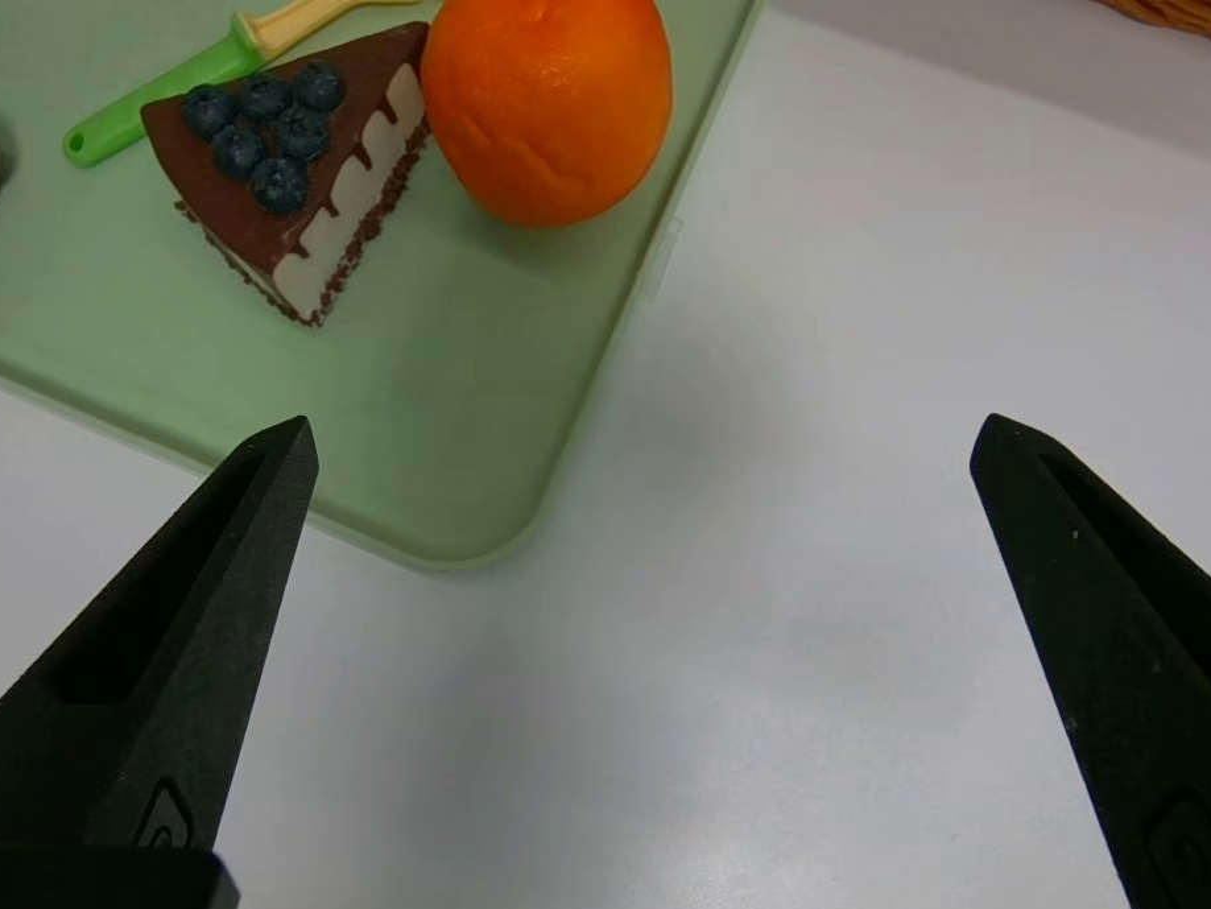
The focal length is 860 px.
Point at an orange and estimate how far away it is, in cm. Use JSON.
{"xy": [545, 70], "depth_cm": 22.1}
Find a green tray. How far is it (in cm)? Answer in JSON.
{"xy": [82, 301], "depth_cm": 29.4}
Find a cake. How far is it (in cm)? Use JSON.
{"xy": [288, 147], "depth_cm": 24.6}
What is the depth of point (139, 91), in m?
0.294
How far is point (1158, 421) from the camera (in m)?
0.275
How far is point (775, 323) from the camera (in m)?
0.285
